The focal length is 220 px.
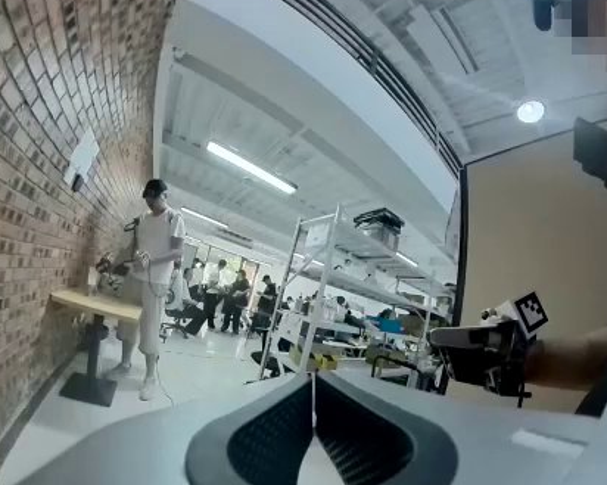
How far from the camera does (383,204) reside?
3264mm

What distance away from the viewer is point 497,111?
2260mm

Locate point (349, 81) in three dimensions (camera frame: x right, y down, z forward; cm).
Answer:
(34.5, -124.1, 150.8)

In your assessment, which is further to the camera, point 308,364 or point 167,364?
point 167,364

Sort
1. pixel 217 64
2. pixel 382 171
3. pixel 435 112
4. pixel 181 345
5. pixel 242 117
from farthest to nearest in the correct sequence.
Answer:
pixel 181 345, pixel 435 112, pixel 242 117, pixel 382 171, pixel 217 64

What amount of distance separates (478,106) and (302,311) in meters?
3.516

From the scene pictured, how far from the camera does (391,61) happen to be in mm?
2256

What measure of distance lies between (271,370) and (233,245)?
3410 mm

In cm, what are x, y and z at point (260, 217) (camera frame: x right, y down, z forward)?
(-97.2, -56.5, 493.7)

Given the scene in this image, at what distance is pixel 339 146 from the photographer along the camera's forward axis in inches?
75.62

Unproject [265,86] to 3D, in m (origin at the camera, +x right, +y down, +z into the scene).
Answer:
(-0.278, -1.148, 1.461)

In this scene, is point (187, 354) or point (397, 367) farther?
point (187, 354)

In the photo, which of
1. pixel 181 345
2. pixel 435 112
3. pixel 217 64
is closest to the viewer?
pixel 217 64

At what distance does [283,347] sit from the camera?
2.016m

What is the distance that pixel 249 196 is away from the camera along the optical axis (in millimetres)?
4428

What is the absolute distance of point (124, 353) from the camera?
5.299 feet

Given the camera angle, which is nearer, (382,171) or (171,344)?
(382,171)

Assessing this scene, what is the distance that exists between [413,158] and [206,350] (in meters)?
3.857

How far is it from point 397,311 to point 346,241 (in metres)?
1.526

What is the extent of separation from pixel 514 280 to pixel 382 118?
5.428 feet

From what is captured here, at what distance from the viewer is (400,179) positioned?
6.975 ft

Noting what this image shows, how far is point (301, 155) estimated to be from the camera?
9.187 feet

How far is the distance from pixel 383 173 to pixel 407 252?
2691 millimetres
